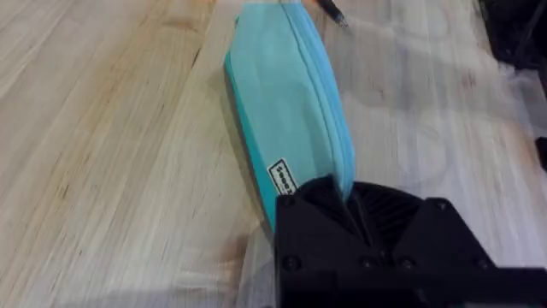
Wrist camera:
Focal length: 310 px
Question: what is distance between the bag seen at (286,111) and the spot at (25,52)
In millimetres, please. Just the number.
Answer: 258

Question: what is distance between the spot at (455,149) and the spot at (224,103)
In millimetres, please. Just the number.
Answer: 255

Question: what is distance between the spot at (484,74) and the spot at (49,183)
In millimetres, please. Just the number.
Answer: 497

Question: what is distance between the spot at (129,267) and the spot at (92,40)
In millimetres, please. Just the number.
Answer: 225

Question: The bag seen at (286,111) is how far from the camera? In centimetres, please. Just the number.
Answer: 22

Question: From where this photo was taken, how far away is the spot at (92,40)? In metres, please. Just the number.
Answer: 0.31

